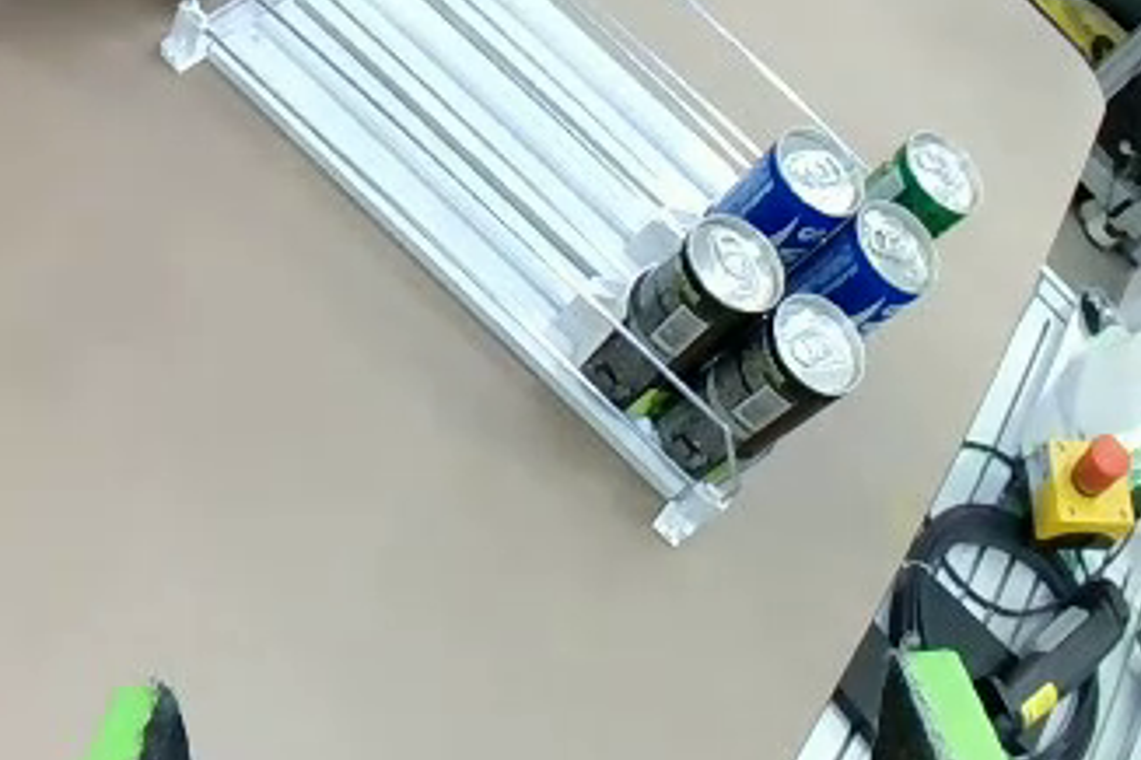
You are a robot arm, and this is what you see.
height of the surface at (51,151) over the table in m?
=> The surface at (51,151) is 0.000 m above the table.
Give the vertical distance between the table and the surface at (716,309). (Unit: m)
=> Relative to the table, the height of the surface at (716,309) is 0.119 m.
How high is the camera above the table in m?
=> The camera is 0.531 m above the table.
